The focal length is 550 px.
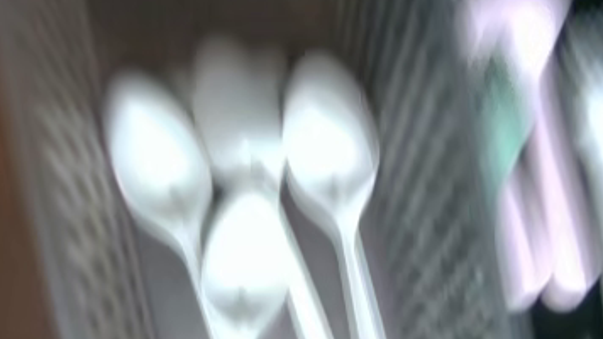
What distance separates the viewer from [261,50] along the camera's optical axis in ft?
0.78

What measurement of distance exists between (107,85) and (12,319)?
10.8 cm

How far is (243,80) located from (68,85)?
7.4cm

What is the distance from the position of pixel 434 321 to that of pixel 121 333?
0.13 metres

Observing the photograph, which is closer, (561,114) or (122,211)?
(122,211)

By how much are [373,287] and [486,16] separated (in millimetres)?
127

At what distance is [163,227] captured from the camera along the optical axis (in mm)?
232

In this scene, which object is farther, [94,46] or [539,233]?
[539,233]

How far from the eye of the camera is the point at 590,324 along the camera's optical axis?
0.26 meters

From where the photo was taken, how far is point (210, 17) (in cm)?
23.6

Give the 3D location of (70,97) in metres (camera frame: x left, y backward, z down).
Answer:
(0.098, -0.227, -0.031)

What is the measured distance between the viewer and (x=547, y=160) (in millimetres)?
249

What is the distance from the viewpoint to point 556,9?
249 millimetres

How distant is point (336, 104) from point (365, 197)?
42 millimetres

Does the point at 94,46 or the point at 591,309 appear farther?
the point at 591,309

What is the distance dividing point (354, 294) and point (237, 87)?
104 millimetres

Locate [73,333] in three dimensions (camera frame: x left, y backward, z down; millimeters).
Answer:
(98, -226, 70)

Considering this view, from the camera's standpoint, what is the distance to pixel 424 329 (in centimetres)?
23.2

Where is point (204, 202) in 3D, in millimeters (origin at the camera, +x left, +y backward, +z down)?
(42, -235, 14)

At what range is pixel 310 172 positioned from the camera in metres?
0.24

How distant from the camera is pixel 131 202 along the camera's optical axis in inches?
9.06
